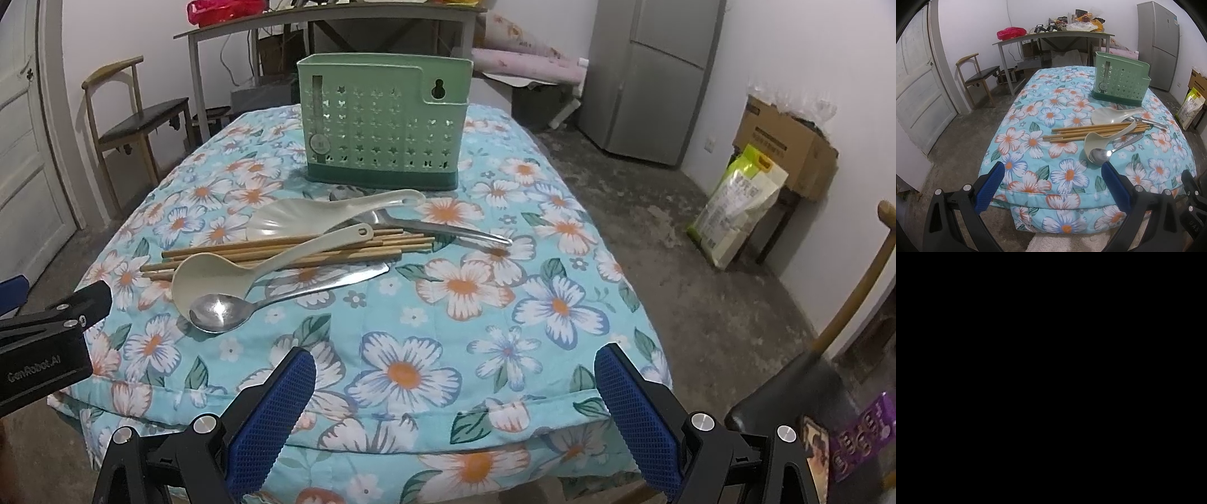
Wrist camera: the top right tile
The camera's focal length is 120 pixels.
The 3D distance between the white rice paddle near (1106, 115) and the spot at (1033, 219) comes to 0.272 metres.
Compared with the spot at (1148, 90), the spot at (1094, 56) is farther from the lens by 1.162 metres.
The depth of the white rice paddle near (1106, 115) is 0.274 metres.
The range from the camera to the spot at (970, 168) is 0.741 metres.
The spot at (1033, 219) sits 0.150 metres from the camera.
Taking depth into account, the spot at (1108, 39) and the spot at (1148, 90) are 0.736 metres apart.
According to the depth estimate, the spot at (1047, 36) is 0.848 metres from the camera.
